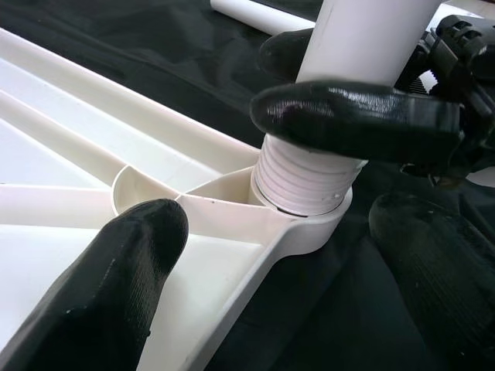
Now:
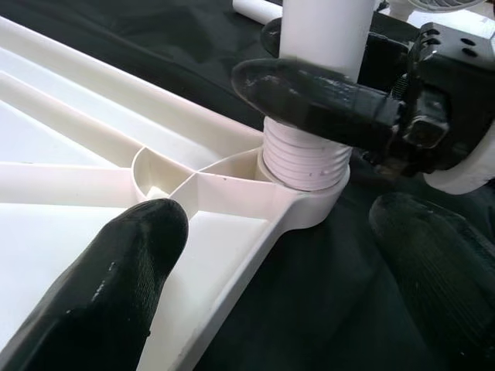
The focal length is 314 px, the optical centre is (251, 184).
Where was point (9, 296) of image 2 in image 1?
[18, 280]
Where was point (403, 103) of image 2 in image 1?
moved
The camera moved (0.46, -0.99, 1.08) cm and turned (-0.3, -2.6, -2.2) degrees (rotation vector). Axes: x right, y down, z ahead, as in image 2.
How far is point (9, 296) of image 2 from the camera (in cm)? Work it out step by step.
In image 1: (18, 280)
Lens distortion: small
With the camera's turn undone = (18, 280) rotated by (0.3, 2.6, 2.2) degrees = (36, 267)
Parallax in y = 267 − 296 = -29 px
Pixels from centre = 267 − 184 = 83 px
Depth = (focal length × move down − pixels from centre × move ahead) ÷ parallax = (314 × (-0.99) − 83 × 1.08) ÷ (-29) = (-310.86 − 89.64) ÷ (-29) = -400.5 ÷ (-29) = 13.8 cm
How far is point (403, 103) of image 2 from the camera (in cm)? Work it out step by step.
In image 1: it moved, so can't triangulate
Estimated depth ≈ 11.1 cm
